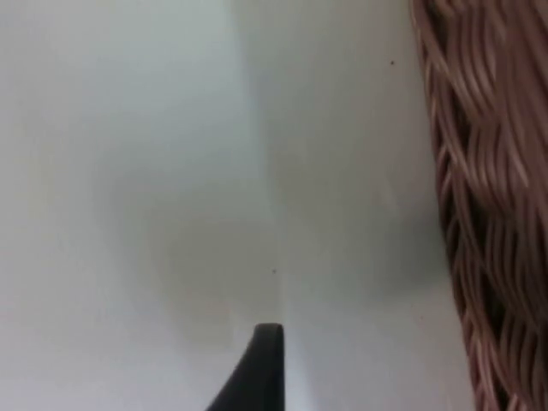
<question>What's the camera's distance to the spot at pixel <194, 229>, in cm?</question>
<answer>13 cm.</answer>
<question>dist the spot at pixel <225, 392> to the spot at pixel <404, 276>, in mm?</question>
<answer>83 mm.</answer>
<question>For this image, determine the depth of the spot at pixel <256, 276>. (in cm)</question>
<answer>14 cm.</answer>
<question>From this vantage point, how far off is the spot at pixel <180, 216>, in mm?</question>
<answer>134 mm.</answer>
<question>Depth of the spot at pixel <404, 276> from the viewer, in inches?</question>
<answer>6 in.</answer>
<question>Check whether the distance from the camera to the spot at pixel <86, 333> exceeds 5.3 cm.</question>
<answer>Yes.</answer>
